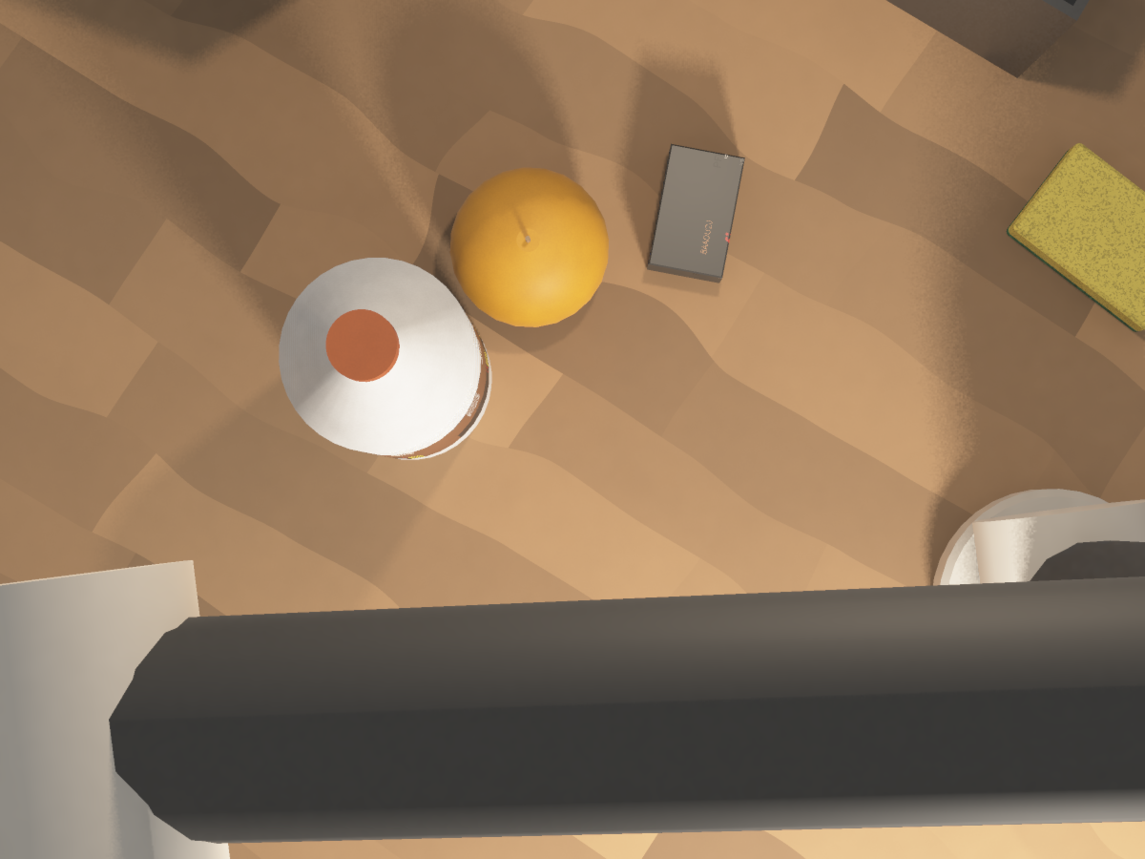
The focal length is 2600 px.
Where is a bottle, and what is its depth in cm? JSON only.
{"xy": [385, 361], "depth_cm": 109.3}
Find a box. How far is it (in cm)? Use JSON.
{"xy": [696, 213], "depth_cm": 137.3}
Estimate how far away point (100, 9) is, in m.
1.410
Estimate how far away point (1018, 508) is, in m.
1.366
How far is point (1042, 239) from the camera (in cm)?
137.8
